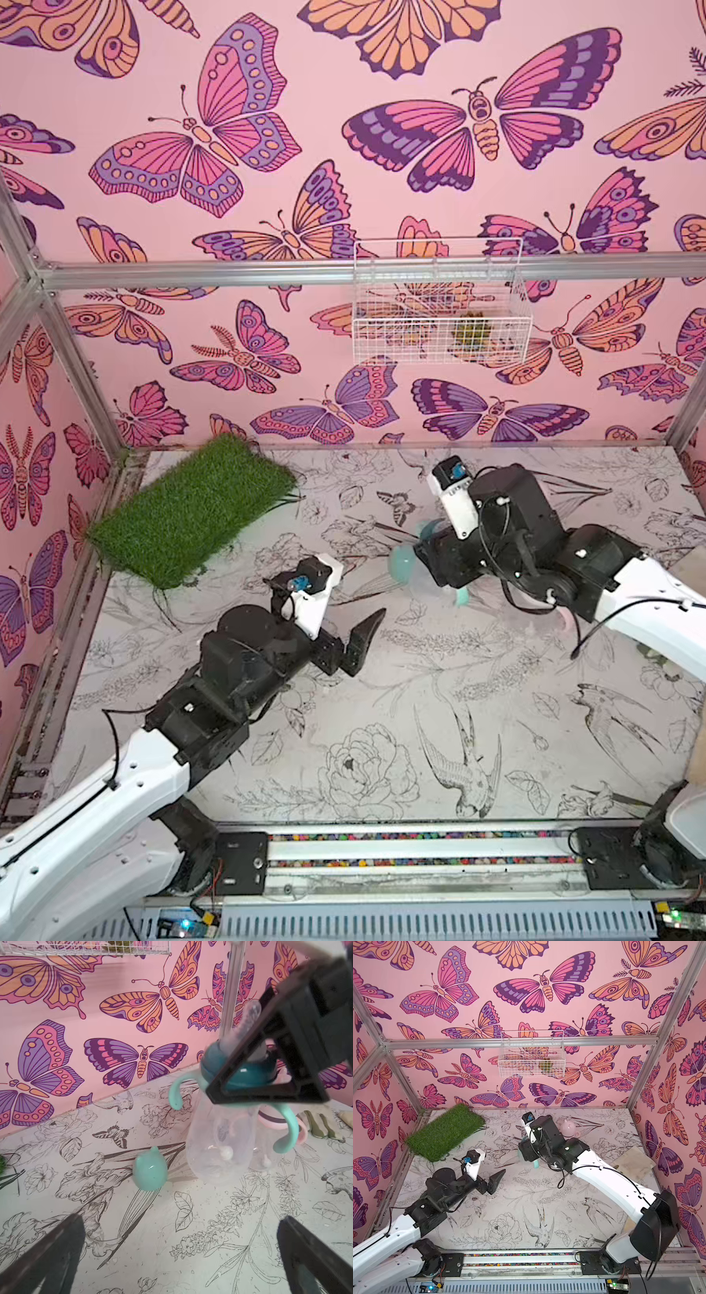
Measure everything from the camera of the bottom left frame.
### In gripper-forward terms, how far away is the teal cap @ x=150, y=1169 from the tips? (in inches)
Close to 8.3 inches.

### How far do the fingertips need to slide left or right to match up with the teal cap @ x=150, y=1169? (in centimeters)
About 5.6 centimeters to the left, I think.

